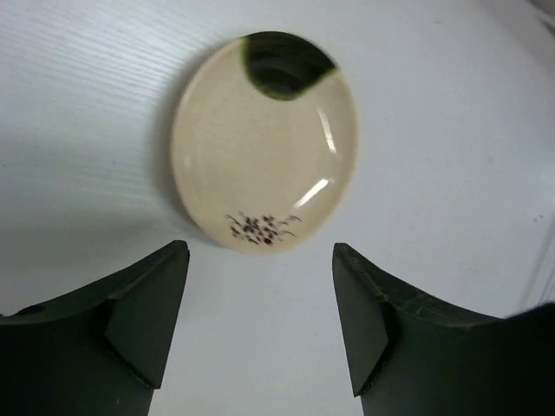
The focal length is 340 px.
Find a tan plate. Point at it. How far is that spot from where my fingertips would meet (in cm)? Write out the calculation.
Where the fingertips would meet: at (258, 249), depth ~ 14.9 cm
Tan plate: at (264, 140), depth ~ 25.3 cm
Ahead = object depth - fingertip depth = 25.3 - 14.9 = 10.4 cm
Right of the fingertips ~ 0.1 cm
Down from the fingertips ~ -6.9 cm
Total distance = sqrt(ahead**2 + right**2 + down**2) = sqrt(10.4**2 + 0.1**2 + (-6.9)**2) = 12.5 cm
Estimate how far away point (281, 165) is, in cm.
26.7
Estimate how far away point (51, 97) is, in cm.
18.1
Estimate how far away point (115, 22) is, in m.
0.19
